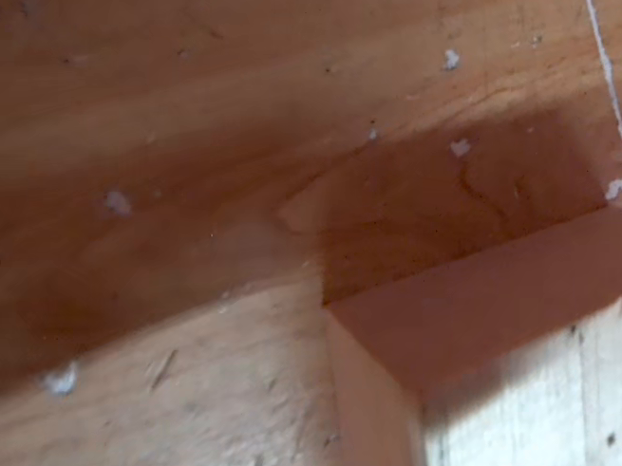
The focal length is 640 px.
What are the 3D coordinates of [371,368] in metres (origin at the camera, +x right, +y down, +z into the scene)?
(0.011, 0.022, 0.116)

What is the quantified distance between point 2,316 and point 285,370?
46mm

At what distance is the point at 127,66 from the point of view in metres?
0.12

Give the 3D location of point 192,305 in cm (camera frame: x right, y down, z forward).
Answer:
(-1.9, 1.1, 12.9)

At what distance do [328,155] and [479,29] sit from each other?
1.63 inches

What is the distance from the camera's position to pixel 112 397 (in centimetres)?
12.9

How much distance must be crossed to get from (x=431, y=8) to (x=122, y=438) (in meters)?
0.09

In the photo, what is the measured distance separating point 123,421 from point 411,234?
0.194 ft

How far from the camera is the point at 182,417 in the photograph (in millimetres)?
134

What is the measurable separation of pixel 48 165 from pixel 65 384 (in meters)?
0.03

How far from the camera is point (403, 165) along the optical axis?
135 mm

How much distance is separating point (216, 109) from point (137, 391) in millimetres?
48

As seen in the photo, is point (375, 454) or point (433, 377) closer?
point (433, 377)

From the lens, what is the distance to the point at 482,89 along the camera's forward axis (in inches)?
5.36

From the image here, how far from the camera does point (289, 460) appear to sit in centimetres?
14.4

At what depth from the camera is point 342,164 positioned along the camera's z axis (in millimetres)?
131

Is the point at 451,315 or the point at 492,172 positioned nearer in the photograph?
the point at 451,315

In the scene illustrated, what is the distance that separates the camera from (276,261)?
0.433 feet

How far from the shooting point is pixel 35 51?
0.11m

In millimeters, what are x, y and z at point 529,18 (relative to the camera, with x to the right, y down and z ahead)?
(48, -46, 135)
